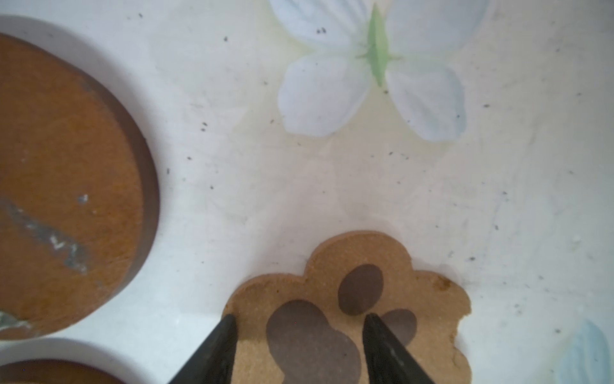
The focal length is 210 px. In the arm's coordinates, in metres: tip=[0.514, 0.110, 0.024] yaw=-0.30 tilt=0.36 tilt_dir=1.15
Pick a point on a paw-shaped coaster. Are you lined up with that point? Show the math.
Paw-shaped coaster: at (299, 315)
Where the gripper would land: (297, 314)
Error right in the picture ≈ 0.001 m
Error up in the picture ≈ -0.001 m
Picture right, in the arm's axes = (cos(yaw), sin(yaw)) = (cos(-0.30), sin(-0.30)) = (0.955, -0.296)
Picture up, in the arm's axes = (-sin(yaw), cos(yaw)) = (0.296, 0.955)
Move = error right × picture right + error up × picture up = 0.001 × (0.955, -0.296) + (-0.001) × (0.296, 0.955) = (0.001, -0.001) m
New position = tip + move = (0.514, 0.110) + (0.001, -0.001) = (0.515, 0.109) m
Length of the move = √(0.001² + (-0.001)²) = 0.001 m
Lined up (within 0.02 m)? 0.001 < 0.02, so yes
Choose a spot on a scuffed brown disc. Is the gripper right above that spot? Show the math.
Scuffed brown disc: at (80, 199)
Where the gripper would land: (297, 314)
Error right in the picture ≈ -0.084 m
Error up in the picture ≈ 0.052 m
Picture right, in the arm's axes = (cos(yaw), sin(yaw)) = (cos(-0.30), sin(-0.30)) = (0.955, -0.296)
Picture up, in the arm's axes = (-sin(yaw), cos(yaw)) = (0.296, 0.955)
Move = error right × picture right + error up × picture up = -0.084 × (0.955, -0.296) + 0.052 × (0.296, 0.955) = (-0.065, 0.075) m
New position = tip + move = (0.514, 0.110) + (-0.065, 0.075) = (0.449, 0.185) m
Length of the move = √((-0.065)² + 0.075²) = 0.099 m
Lined up (within 0.02 m)? 0.099 ≥ 0.02, so no
